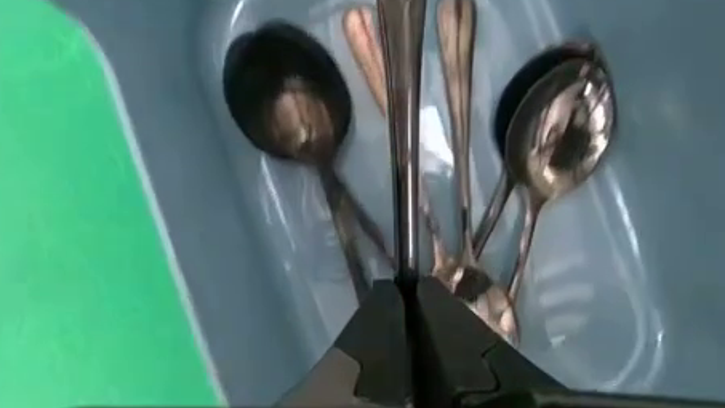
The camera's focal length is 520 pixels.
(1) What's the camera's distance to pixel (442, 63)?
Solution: roughly 23.2 cm
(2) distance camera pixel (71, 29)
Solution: roughly 25.5 cm
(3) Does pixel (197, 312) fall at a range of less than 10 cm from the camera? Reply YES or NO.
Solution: NO
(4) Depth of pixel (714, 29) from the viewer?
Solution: roughly 16.7 cm
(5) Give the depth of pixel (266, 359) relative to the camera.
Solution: roughly 18.8 cm
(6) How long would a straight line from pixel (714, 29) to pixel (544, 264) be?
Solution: roughly 10.6 cm
